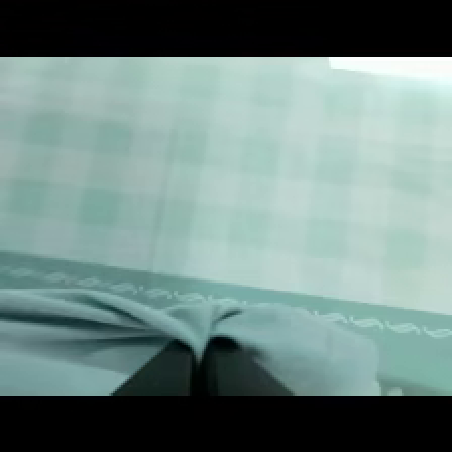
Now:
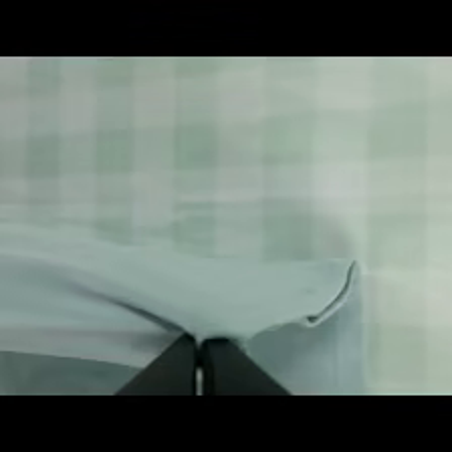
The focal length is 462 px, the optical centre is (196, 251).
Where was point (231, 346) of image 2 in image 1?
on the gripper
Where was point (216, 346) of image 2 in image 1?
on the gripper
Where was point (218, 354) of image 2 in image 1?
on the gripper
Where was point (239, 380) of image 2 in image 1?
on the gripper
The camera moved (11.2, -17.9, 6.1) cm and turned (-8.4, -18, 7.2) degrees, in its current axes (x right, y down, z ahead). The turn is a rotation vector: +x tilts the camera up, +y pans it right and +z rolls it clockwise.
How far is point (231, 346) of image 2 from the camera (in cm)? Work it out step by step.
Same point in image 1: it moves with the camera, so can't triangulate
Estimated depth ≈ 17.2 cm
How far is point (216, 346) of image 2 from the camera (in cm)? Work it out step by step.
Same point in image 1: it moves with the camera, so can't triangulate
Estimated depth ≈ 17.1 cm
